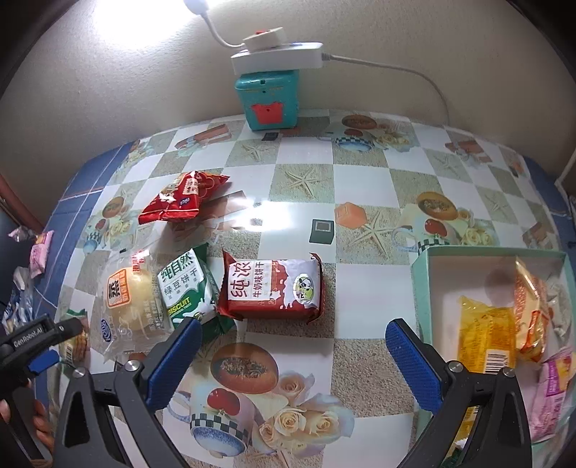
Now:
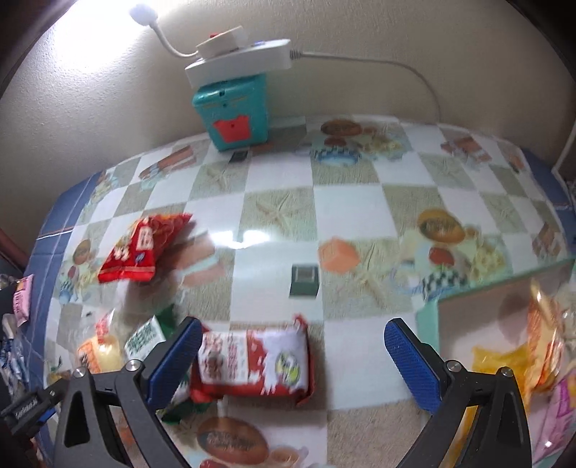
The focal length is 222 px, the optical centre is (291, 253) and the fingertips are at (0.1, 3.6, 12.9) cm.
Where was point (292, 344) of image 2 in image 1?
[309, 270]
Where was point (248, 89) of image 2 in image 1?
[285, 81]
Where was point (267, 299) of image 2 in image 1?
[290, 243]
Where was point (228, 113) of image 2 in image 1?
[266, 99]
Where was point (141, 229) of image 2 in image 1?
[188, 180]
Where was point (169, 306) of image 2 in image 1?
[204, 244]
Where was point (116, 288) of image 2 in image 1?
[152, 231]
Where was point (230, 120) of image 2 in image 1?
[266, 105]
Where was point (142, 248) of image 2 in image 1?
[188, 193]
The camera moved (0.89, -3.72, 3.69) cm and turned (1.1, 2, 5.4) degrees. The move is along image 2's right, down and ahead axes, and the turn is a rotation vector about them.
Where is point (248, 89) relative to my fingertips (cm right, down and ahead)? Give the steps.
In image 1: (285, 81)
Lens distortion: too large to triangulate
Estimated depth ≈ 17.6 cm
Right of the camera ≈ -4.4 cm
Down from the camera ≈ -16.6 cm
Offset = (right, down, depth) - fingertips = (-4.4, -16.6, 17.6) - (0.1, 3.6, 12.9) = (-4.5, -20.2, 4.7) cm
Is that point where the fingertips would close? no
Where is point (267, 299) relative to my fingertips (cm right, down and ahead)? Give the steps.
In image 1: (290, 243)
Lens distortion: small
With the camera's turn undone = (290, 243) rotated by (-1.1, -2, -5.4) degrees = (282, 248)
Disparity in y = 248 - 299 = -51 px
Pixels from centre = 248 - 253 = -5 px
Depth = (focal length * move down - pixels from centre * move ahead) / disparity = (222 * (-3.72) - (-5) * 3.69) / (-51) = (-825.84 - (-18.45)) / (-51) = -807.39 / (-51) = 15.8 cm
Right of the camera = (x - centre x) * depth / focal length = (267 - 291) * 15.8 / 222 = -1.7 cm
Down from the camera = (y - centre y) * depth / focal length = (299 - 253) * 15.8 / 222 = 3.3 cm
Offset = (right, down, depth) - fingertips = (-1.7, 3.3, 15.8) - (0.1, 3.6, 12.9) = (-1.8, -0.3, 2.9) cm
Is that point where the fingertips would close? no
